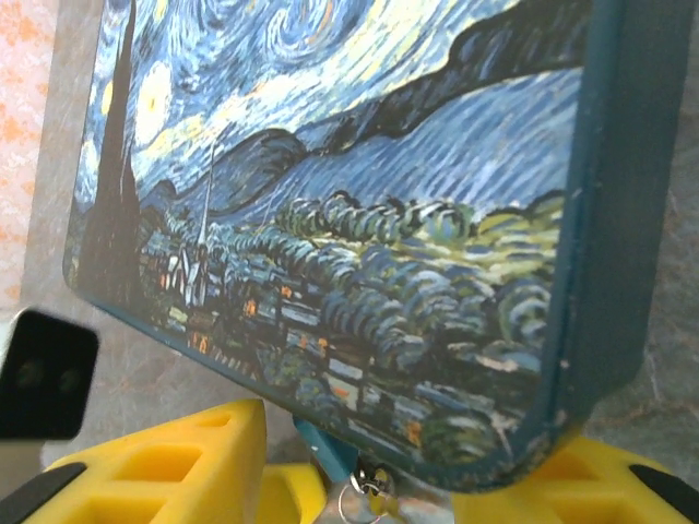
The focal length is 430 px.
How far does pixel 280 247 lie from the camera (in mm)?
73

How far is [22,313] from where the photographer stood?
0.469ft

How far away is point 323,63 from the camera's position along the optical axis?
0.07 metres

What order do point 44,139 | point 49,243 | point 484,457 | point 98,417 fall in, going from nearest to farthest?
point 484,457, point 98,417, point 49,243, point 44,139

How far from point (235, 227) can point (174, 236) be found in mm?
24

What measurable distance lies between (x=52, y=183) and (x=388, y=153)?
529mm

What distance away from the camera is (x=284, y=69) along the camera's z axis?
7.7cm

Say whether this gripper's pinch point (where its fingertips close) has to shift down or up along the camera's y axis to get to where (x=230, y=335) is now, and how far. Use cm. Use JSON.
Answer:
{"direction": "up", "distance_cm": 2.1}

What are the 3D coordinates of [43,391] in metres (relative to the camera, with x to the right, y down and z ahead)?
(-0.109, 0.046, 0.148)

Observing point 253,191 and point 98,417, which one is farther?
point 98,417

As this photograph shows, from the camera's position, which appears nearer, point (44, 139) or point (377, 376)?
point (377, 376)

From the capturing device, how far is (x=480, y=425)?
0.05 meters

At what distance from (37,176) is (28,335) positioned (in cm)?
47.8

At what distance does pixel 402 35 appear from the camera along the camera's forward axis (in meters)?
0.06

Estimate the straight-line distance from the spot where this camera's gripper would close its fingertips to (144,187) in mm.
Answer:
79

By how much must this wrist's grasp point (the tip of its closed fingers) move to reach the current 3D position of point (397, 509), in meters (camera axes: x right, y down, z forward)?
(0.014, 0.046, 0.044)

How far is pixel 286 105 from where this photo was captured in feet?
0.25

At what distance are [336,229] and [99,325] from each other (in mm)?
328

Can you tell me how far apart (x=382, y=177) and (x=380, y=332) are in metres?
0.02

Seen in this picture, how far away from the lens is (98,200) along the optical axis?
13.3 cm

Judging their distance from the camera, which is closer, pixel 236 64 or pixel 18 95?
pixel 236 64

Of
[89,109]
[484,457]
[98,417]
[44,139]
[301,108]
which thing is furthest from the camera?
[44,139]

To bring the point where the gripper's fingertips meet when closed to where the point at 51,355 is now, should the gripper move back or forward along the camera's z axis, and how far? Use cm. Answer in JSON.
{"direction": "forward", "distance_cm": 5.9}

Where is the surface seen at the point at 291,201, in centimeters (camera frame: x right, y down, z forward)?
(-1.1, -1.0, 7.2)

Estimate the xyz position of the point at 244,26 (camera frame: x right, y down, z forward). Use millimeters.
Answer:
(-22, -47, 87)

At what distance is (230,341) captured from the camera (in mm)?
80

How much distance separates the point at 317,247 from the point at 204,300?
0.03 m
